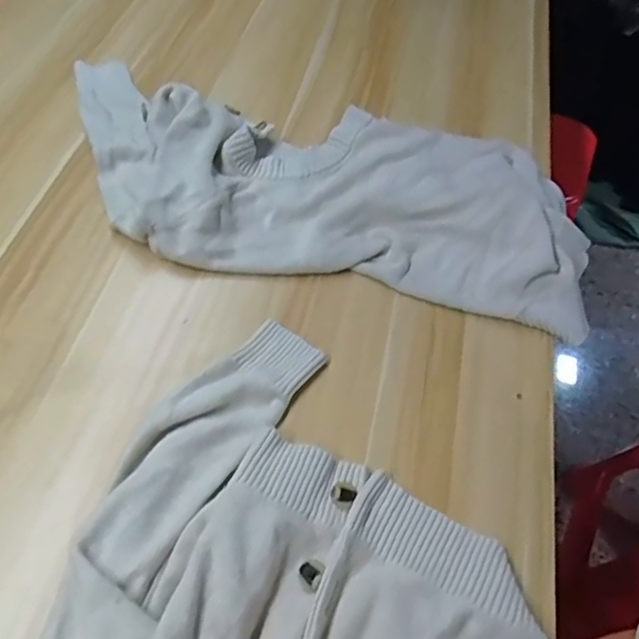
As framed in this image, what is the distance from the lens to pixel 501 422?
0.643 metres

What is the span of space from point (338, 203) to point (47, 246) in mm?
376

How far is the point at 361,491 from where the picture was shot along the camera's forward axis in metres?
0.586

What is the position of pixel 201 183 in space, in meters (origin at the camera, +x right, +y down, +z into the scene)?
(-0.151, -0.173, 0.743)

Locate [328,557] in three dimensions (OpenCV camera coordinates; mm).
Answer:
(9, 220, 537)

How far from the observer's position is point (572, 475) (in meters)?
1.337

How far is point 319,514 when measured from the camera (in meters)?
0.564

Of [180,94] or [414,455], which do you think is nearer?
[414,455]

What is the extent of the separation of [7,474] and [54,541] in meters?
0.084

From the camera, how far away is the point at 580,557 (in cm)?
127.8

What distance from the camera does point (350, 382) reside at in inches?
25.97

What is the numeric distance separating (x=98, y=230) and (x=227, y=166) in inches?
7.59

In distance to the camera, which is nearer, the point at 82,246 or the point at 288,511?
the point at 288,511

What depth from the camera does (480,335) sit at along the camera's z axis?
70.6cm

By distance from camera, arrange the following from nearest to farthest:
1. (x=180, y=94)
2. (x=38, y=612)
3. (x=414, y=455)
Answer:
(x=38, y=612) < (x=414, y=455) < (x=180, y=94)

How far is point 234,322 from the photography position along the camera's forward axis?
0.695 meters

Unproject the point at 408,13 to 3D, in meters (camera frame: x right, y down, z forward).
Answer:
(0.168, -0.578, 1.100)

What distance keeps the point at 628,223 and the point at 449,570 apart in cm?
158.6

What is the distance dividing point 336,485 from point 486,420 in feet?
0.609

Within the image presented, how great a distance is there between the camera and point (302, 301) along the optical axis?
72.5 centimetres

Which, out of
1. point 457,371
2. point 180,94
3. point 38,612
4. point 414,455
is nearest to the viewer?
point 38,612

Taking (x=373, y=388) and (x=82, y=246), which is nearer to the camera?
(x=373, y=388)

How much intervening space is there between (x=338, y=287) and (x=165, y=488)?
1.046 feet
